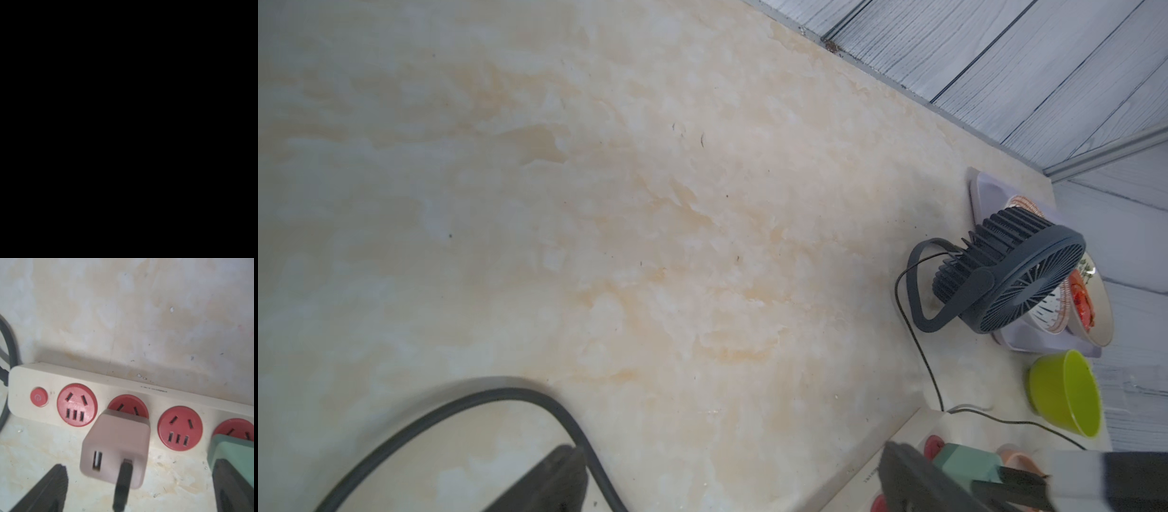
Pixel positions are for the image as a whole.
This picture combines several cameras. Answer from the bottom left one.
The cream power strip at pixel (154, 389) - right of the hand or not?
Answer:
Yep.
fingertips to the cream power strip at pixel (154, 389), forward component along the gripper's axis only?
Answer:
Around 66 mm.
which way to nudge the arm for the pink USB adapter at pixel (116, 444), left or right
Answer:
Left.
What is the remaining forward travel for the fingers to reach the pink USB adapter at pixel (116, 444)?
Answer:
Around 12 mm.
